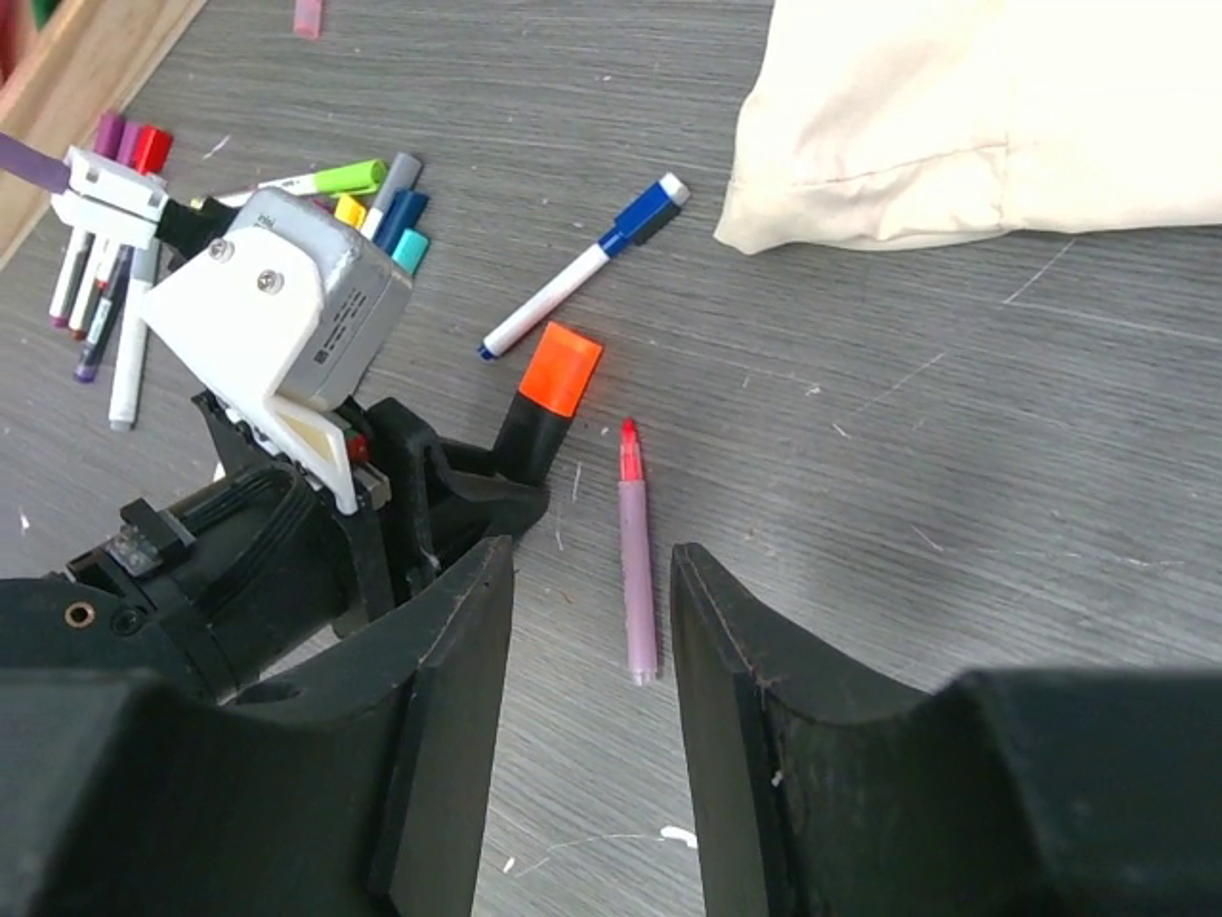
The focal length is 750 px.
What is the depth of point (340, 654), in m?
0.089
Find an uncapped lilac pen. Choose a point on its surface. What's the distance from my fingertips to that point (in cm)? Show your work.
Where the fingertips would meet: at (589, 557), depth ≈ 14.9 cm
Uncapped lilac pen: at (634, 575), depth ≈ 29.8 cm
Ahead = object depth − fingertip depth = 29.8 − 14.9 = 14.9 cm
Right of the fingertips ≈ 1.6 cm
Down from the fingertips ≈ 2.5 cm
Straight-line distance = √(ahead² + right² + down²) = √(14.9² + 1.6² + 2.5²) = 15.2 cm
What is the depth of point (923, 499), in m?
0.260
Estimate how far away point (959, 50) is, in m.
0.229
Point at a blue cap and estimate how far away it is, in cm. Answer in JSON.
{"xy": [631, 220], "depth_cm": 30.1}
